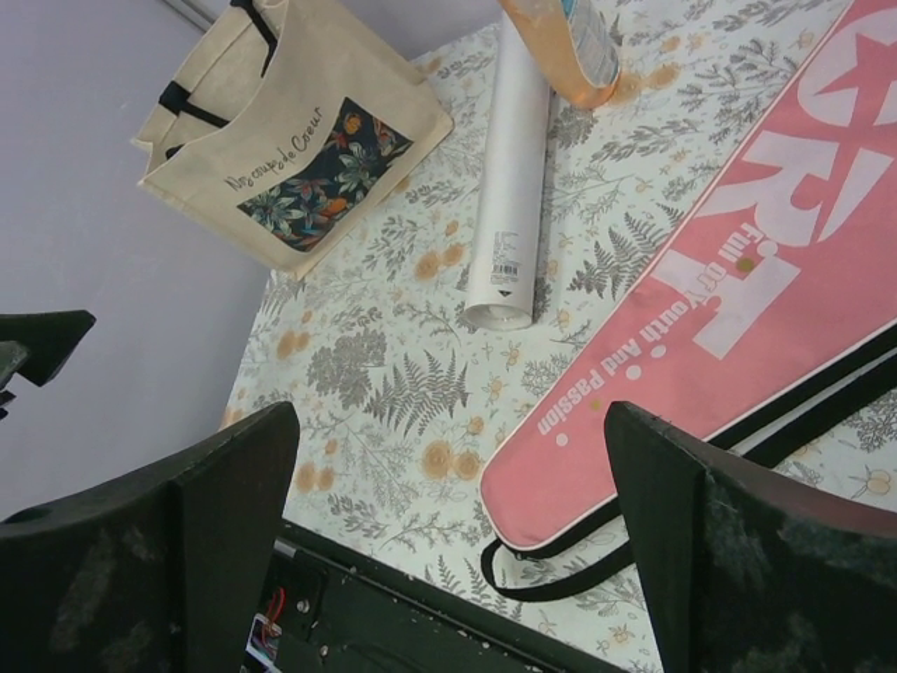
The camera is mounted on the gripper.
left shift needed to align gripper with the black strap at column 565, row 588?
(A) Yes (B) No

(B) No

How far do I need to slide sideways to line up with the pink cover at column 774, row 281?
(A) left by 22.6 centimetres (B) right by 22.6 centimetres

(B) right by 22.6 centimetres

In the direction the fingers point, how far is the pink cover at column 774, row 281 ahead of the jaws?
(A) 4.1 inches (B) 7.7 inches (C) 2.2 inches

(B) 7.7 inches

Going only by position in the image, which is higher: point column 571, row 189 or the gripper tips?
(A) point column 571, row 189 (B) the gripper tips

(A) point column 571, row 189

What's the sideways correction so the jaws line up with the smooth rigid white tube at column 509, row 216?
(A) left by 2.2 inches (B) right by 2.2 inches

(B) right by 2.2 inches

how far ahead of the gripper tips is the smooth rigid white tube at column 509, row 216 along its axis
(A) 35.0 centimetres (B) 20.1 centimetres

(A) 35.0 centimetres

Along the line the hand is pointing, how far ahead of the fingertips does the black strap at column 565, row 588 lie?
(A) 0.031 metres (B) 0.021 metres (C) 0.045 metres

(C) 0.045 metres

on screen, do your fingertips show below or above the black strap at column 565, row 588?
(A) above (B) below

(A) above

